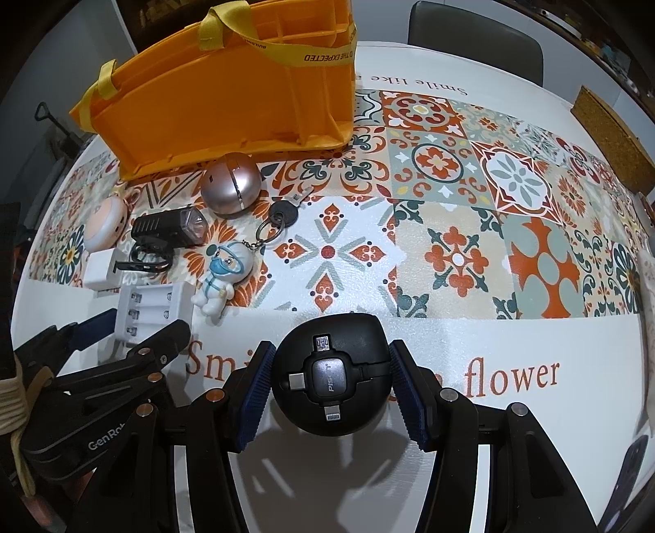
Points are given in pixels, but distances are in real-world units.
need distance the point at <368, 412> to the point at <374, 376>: approximately 1.6 centimeters
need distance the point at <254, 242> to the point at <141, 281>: approximately 11.5 centimeters
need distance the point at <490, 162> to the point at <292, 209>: approximately 20.3 centimeters
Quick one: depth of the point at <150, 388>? approximately 7.8 centimeters
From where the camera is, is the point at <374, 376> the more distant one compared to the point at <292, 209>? no
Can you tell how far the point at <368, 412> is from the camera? approximately 9.5 centimeters
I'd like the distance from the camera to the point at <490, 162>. approximately 19.9 centimeters
